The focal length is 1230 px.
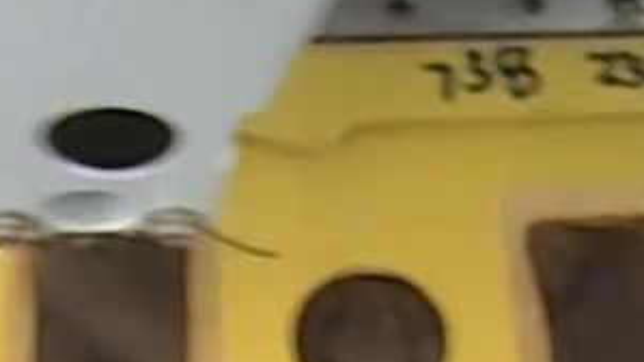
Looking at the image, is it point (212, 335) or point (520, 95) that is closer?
point (212, 335)

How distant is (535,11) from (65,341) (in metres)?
0.13

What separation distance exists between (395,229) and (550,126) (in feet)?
0.14

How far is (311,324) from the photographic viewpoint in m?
0.25

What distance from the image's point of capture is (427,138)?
0.889 ft

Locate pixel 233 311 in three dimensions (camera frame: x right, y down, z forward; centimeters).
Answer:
(-1.8, 2.7, 25.2)

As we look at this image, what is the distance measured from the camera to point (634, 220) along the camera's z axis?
0.27 meters

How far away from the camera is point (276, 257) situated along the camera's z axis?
0.26 m

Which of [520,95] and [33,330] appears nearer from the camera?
[33,330]

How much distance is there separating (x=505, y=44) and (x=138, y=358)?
0.355ft

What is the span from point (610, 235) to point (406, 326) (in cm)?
5.0

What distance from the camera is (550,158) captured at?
272mm

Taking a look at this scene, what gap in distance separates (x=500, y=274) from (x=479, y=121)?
0.04 meters

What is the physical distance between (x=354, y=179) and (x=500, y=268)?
0.120 feet

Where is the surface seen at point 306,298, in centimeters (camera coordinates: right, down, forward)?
(-0.3, 2.4, 25.6)

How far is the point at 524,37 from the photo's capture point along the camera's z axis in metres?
0.28

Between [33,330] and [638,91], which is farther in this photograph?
[638,91]

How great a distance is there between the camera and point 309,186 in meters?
0.26

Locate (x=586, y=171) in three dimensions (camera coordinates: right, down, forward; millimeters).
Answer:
(58, -2, 271)

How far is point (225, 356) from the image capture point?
0.25 metres

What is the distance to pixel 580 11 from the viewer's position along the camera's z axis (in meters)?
0.28
